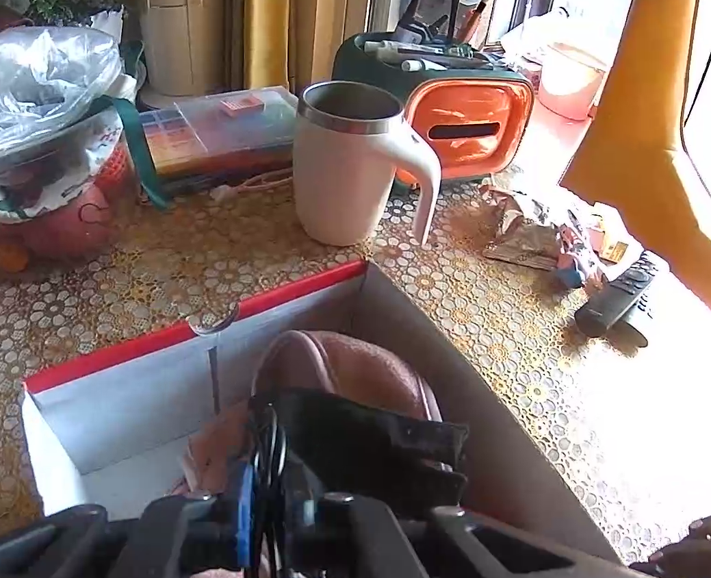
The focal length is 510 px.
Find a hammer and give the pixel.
not in frame
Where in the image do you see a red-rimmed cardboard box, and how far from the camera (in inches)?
(118, 421), 9.8 inches
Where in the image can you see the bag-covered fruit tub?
(29, 161)
